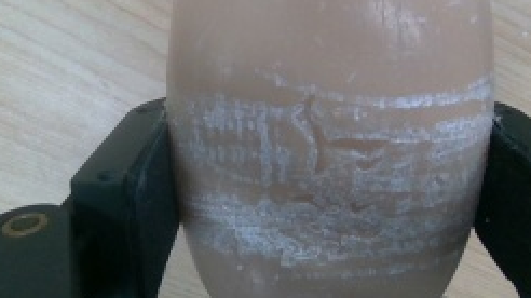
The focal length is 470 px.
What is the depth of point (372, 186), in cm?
7.3
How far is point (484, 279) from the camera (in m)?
0.176
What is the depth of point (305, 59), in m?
0.067
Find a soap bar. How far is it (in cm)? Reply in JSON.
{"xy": [329, 117], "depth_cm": 6.9}
